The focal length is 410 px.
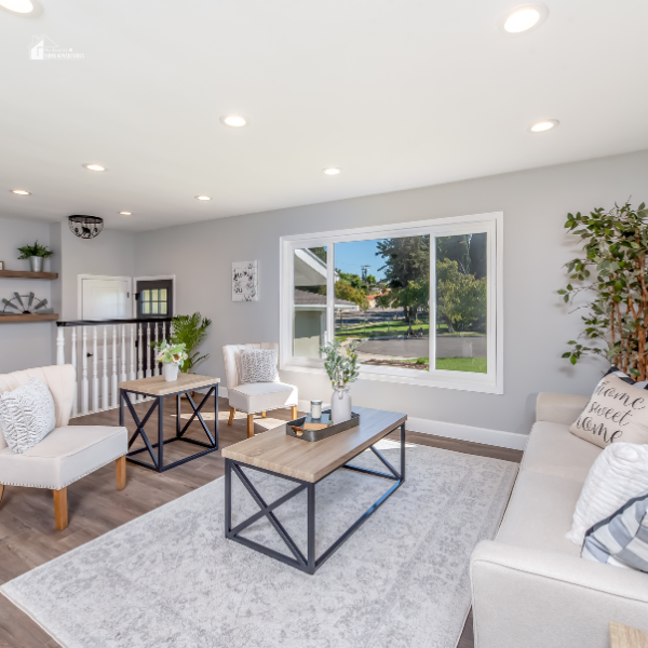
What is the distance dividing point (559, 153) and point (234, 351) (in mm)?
3453

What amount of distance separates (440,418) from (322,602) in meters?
2.48

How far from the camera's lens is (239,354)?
14.6 feet

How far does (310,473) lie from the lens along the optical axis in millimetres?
1993

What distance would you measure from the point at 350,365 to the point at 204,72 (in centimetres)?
185

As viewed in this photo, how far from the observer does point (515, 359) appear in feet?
11.7

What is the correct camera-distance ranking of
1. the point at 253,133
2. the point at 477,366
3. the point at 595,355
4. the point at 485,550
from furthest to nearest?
the point at 477,366 → the point at 595,355 → the point at 253,133 → the point at 485,550

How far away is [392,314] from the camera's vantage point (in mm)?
4383

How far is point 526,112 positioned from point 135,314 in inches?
239

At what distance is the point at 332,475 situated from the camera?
123 inches

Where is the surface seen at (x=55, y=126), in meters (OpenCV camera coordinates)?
(-1.72, -1.26, 2.62)

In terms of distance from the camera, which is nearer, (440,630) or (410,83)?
(440,630)

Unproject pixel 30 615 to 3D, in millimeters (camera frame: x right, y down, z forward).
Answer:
(-1249, 1240, 1737)

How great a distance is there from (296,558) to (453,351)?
2566mm

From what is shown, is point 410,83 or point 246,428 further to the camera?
point 246,428

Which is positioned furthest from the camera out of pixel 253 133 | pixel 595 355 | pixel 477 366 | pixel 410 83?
pixel 477 366

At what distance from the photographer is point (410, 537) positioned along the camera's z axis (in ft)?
7.63

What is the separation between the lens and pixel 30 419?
2.43 m

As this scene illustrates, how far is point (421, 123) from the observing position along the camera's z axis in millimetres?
2562

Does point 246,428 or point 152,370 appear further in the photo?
point 152,370

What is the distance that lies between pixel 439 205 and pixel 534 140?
1.14m

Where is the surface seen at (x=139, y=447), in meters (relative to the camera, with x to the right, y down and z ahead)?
(-1.70, 1.14, 3.77)

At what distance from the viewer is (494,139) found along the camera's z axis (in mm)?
2824
